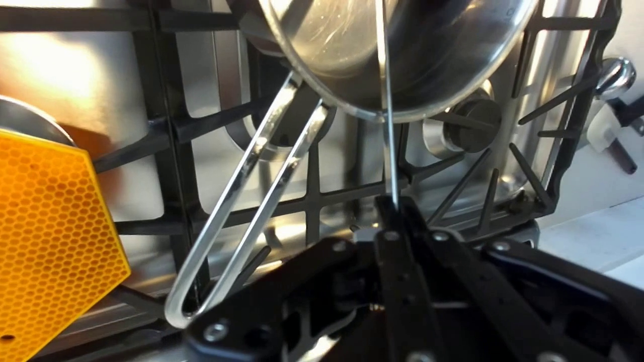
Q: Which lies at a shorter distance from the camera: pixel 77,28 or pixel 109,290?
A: pixel 77,28
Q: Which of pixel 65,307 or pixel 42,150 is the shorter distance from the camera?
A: pixel 42,150
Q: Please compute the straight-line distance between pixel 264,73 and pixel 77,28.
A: 12.6 cm
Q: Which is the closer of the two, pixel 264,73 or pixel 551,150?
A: pixel 264,73
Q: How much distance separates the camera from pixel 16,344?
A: 26.3 cm
